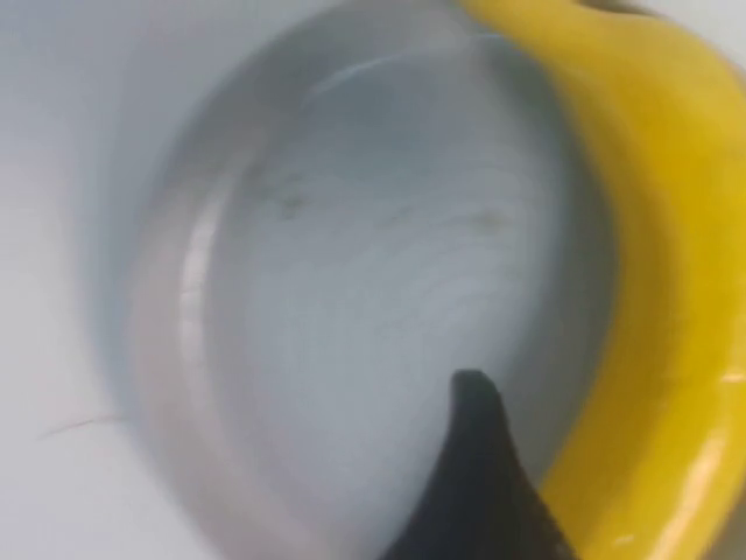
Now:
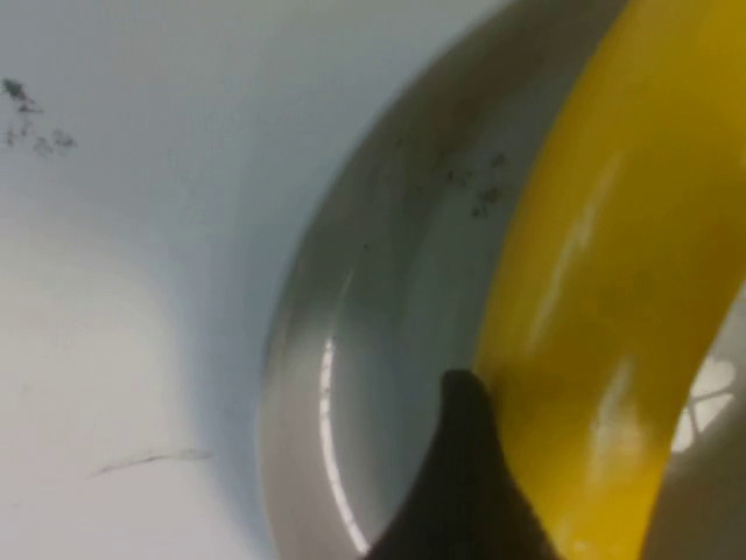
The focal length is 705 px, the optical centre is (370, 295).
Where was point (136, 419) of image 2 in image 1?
[53, 401]
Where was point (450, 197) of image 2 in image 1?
[271, 207]
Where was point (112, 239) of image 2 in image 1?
[20, 262]
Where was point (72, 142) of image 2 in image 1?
out of view
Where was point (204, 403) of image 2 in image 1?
[103, 385]
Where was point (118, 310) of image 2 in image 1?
[30, 317]
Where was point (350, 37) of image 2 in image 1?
[179, 93]
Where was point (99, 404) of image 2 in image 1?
[23, 391]
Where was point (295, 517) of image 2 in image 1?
[183, 473]
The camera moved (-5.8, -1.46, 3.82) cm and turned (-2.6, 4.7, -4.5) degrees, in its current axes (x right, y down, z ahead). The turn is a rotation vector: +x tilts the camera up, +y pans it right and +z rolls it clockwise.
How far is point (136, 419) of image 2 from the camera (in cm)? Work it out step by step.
Match in image 1: (53, 401)
Lens distortion: small
Corrected for the turn = (53, 401) rotated by (2.6, -4.7, 4.5) degrees = (-24, 344)
Disparity in x = -24 − 136 = -160 px
Pixels from centre = -24 − 370 = -394 px
Depth = (focal length × move right − pixels from centre × move ahead) ÷ disparity = (705 × (-5.8) − (-394) × 3.82) ÷ (-160) = (-4089 − (-1505.08)) ÷ (-160) = -2583.92 ÷ (-160) = 16.1 cm
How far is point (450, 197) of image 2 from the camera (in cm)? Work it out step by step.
Match in image 1: (271, 207)
Lens distortion: small
Corrected for the turn = (271, 207) rotated by (2.6, -4.7, 4.5) degrees = (219, 163)
Disparity in x = 219 − 450 = -231 px
Pixels from centre = 219 − 370 = -151 px
Depth = (focal length × move right − pixels from centre × move ahead) ÷ disparity = (705 × (-5.8) − (-151) × 3.82) ÷ (-231) = (-4089 − (-576.82)) ÷ (-231) = -3512.18 ÷ (-231) = 15.2 cm
